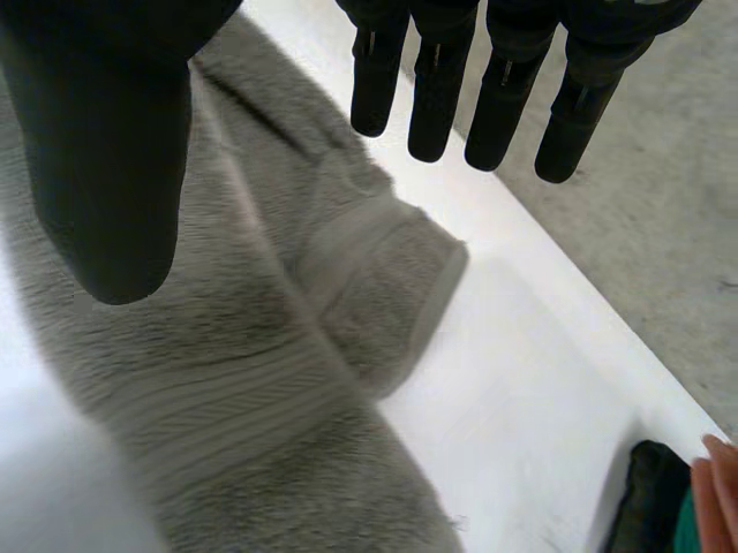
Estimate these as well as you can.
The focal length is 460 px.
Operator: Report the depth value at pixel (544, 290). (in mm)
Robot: 456
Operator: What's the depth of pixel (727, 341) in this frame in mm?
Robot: 494
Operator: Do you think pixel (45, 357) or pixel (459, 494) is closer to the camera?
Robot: pixel (45, 357)
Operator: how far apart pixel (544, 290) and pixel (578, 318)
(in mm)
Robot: 47
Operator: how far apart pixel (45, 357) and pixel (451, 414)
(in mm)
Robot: 197
